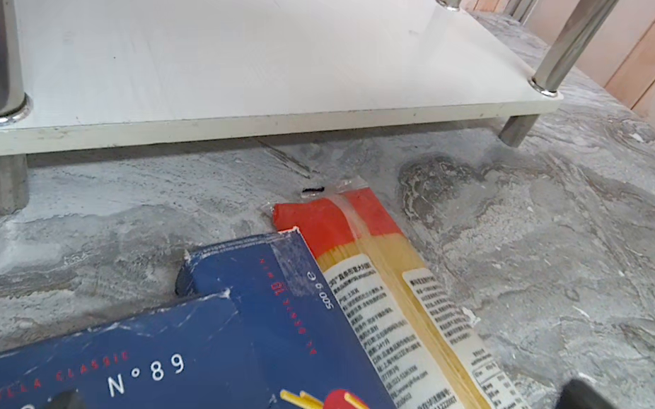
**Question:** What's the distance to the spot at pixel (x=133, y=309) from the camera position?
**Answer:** Roughly 26.1 cm.

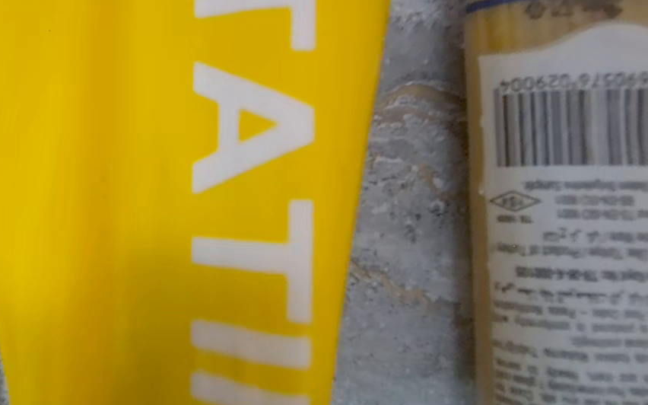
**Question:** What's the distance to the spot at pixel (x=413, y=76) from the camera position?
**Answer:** Roughly 15.9 cm.

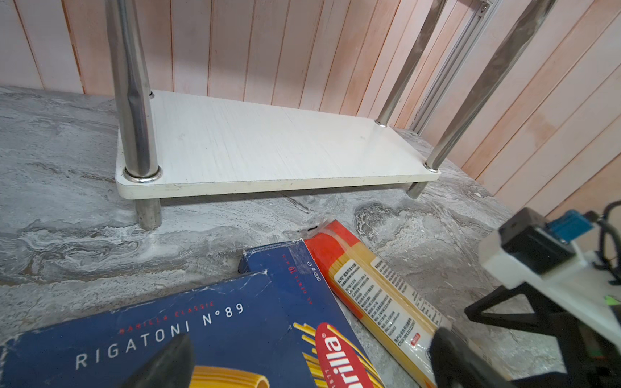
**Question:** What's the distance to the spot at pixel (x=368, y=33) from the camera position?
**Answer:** Roughly 61.6 cm.

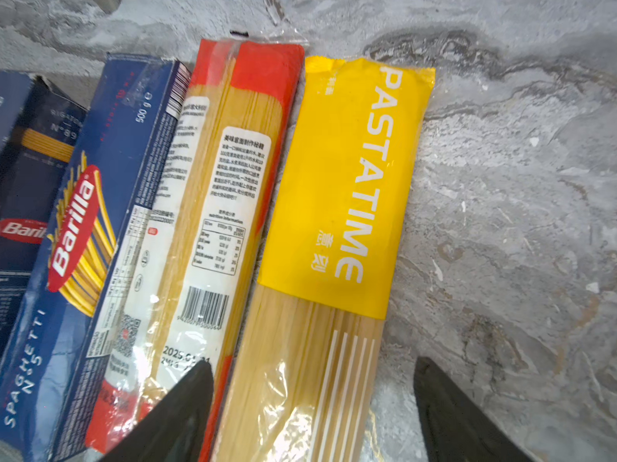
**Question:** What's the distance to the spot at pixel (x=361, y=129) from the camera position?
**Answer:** Roughly 15.8 cm.

